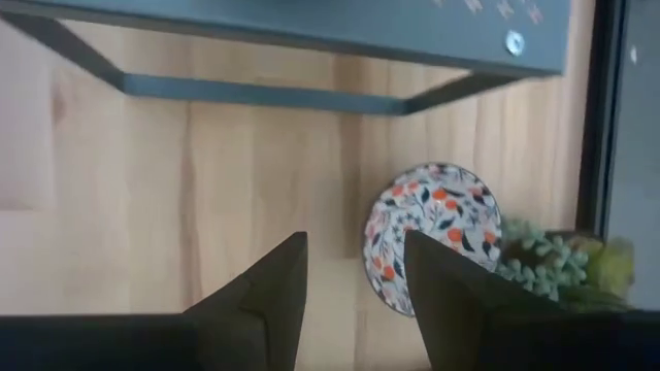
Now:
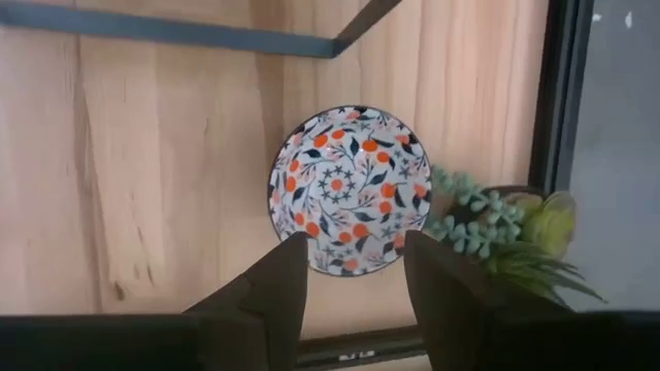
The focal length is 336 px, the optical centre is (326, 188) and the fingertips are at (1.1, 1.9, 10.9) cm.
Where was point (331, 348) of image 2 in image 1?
out of view
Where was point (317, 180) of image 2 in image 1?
[390, 226]
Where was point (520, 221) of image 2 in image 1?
[584, 264]
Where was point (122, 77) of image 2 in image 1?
[223, 136]
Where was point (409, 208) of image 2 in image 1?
[479, 253]
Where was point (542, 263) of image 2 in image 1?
[612, 306]
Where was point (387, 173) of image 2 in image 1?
[454, 219]
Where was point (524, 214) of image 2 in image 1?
[587, 258]
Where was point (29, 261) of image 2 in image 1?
[133, 304]
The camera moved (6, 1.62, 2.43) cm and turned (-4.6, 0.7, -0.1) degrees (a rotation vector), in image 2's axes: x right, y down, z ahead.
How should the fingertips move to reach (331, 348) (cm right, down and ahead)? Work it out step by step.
Same point in image 1: out of view, so can't triangulate
Depth by eye ≈ 30.6 cm
Right of the camera = (x - centre x) · depth / focal length = (331 - 326) · 30.6 / 336 = 0.5 cm
Down from the camera = (y - centre y) · depth / focal length = (348 - 188) · 30.6 / 336 = 14.6 cm
Offset = (right, down, depth) - fingertips = (0.5, 14.6, 30.6) - (1.1, 1.9, 10.9) = (-0.6, 12.7, 19.7) cm
Between the fingers? no
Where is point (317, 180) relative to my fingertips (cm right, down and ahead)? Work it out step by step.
Same point in image 1: (390, 226)
Lens distortion: small
Corrected for the turn = (390, 226) rotated by (4.6, -0.7, 0.1) degrees = (385, 199)
Shift in x = 385 - 317 = 68 px
Pixels from centre = 385 - 326 = 59 px
Depth = (focal length · move right - pixels from centre · move ahead) / shift = (336 · 6 - 59 · 2.43) / 68 = (2016 - 143.37) / 68 = 1872.63 / 68 = 27.5 cm
Right of the camera = (x - centre x) · depth / focal length = (317 - 326) · 27.5 / 336 = -0.7 cm
Down from the camera = (y - centre y) · depth / focal length = (180 - 188) · 27.5 / 336 = -0.7 cm
Offset = (right, down, depth) - fingertips = (-0.7, -0.7, 27.5) - (1.1, 1.9, 10.9) = (-1.8, -2.6, 16.6) cm
Between the fingers? no
